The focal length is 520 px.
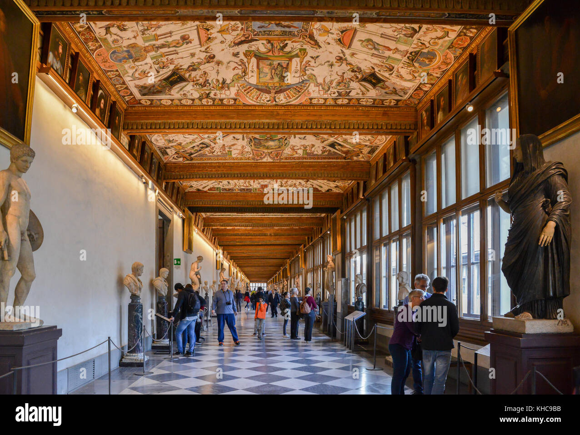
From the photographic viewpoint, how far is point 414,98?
1007 centimetres

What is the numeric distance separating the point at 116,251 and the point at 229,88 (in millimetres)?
3993

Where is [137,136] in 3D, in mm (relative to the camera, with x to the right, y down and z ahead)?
(-3514, -1864, 11910)

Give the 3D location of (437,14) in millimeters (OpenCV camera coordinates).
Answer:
(1758, -2428, 6190)

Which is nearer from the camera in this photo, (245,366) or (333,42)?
(333,42)

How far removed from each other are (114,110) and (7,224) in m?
5.41

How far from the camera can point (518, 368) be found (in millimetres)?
4710

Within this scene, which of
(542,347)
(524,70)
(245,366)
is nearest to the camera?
(542,347)

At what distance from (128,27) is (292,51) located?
250 cm

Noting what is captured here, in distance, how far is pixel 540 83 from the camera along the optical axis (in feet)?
18.8

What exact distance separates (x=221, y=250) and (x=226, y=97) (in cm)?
2841

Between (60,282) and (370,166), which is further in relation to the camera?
(370,166)

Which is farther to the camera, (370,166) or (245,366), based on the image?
(370,166)

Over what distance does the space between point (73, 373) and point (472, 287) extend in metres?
6.23

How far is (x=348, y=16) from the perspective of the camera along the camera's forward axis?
614cm

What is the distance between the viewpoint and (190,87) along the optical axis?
9423 mm

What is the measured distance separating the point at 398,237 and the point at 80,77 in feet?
25.9

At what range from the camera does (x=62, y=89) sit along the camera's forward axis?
7145 millimetres

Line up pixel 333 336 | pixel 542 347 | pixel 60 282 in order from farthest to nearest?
pixel 333 336, pixel 60 282, pixel 542 347

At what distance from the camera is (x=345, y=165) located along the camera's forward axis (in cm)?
1512

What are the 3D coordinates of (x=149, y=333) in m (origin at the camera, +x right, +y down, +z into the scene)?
(-3.39, 2.79, 12.44)

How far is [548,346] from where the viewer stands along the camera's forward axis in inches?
186

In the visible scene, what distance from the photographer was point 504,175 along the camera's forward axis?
723cm
